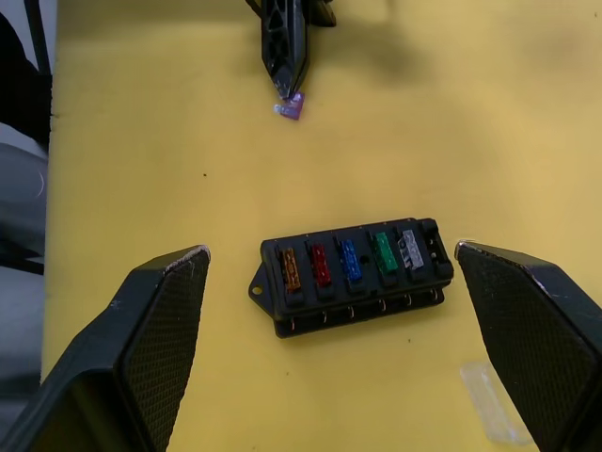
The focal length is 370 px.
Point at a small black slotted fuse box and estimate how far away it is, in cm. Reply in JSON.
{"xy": [323, 280], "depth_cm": 16.5}
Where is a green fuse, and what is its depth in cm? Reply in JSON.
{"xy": [388, 264], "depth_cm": 17.1}
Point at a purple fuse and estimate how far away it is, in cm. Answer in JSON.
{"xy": [292, 108], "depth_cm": 23.8}
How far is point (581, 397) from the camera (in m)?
0.06
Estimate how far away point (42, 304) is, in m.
0.18
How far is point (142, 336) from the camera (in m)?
0.06
